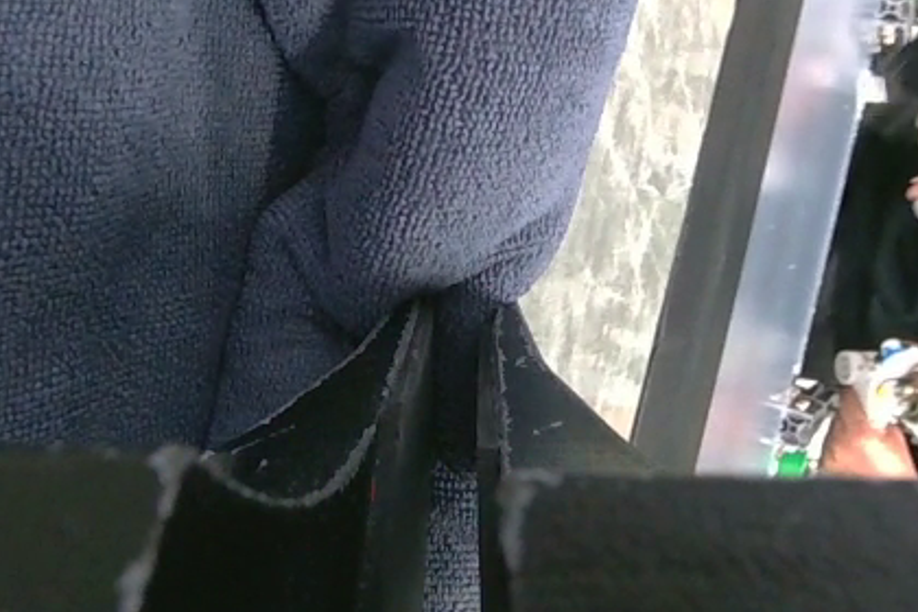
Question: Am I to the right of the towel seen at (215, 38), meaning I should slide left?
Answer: yes

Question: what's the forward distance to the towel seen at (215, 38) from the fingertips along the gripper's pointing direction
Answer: 1.1 centimeters

